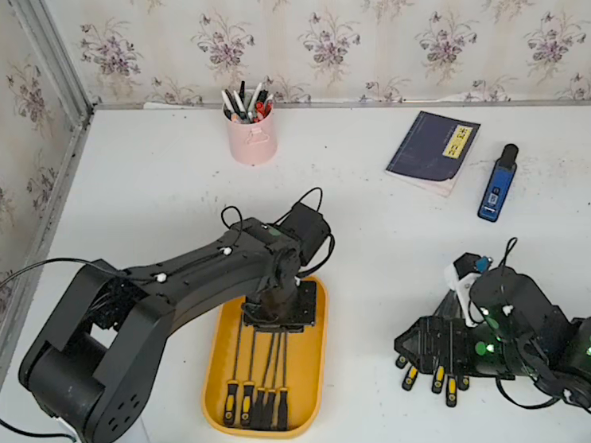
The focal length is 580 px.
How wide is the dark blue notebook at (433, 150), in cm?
12.8
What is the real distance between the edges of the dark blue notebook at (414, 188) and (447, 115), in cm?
19.2
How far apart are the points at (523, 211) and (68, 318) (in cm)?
81.5
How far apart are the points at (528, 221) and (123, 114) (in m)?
0.85
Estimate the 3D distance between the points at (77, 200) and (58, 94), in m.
0.24
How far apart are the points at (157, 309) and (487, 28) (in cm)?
87.9
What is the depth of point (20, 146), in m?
1.09
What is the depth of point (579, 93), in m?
1.28
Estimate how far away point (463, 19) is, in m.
1.13
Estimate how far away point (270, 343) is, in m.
0.90
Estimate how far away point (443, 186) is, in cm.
107.9
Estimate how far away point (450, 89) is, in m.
1.25
